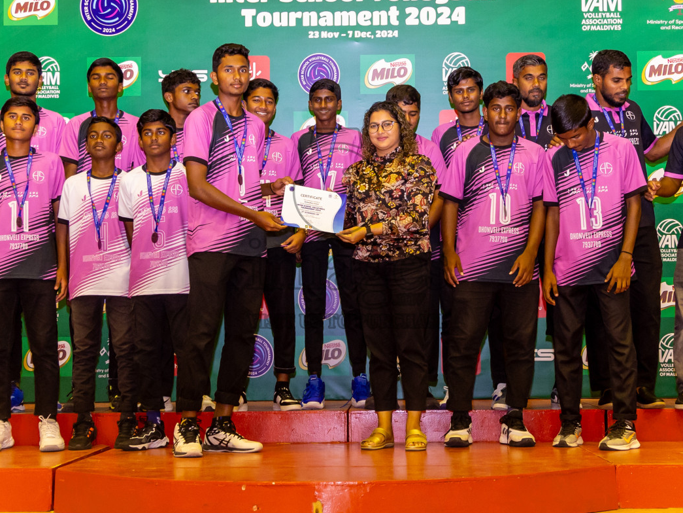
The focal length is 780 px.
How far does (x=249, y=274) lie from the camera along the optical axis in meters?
3.69

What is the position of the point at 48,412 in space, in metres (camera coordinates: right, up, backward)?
(-1.48, -0.79, -4.00)

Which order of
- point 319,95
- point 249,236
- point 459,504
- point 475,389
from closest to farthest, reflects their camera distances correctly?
1. point 459,504
2. point 249,236
3. point 319,95
4. point 475,389

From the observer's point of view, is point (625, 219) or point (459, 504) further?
point (625, 219)

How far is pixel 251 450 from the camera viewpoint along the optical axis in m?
3.78

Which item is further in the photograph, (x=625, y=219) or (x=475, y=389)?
(x=475, y=389)

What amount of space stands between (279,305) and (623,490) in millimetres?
2140

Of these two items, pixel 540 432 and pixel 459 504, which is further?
pixel 540 432

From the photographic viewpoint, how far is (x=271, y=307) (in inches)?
184

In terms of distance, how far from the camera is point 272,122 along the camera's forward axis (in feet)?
17.8

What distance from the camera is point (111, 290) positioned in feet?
13.0

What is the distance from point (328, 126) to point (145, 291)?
1.52 m

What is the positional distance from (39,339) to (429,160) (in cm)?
216

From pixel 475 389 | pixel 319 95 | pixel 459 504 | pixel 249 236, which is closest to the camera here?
pixel 459 504

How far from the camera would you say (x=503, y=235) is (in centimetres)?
384

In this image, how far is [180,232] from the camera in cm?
392

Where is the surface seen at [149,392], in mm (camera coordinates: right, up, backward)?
(-953, -675, -3914)

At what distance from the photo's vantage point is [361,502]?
3.05 metres

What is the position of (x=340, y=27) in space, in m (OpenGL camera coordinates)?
(-0.01, 1.60, -5.41)

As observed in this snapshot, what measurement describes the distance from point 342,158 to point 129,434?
1.91m

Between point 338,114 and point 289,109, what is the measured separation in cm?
35

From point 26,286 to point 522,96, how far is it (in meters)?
2.95

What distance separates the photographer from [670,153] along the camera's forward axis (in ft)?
14.5
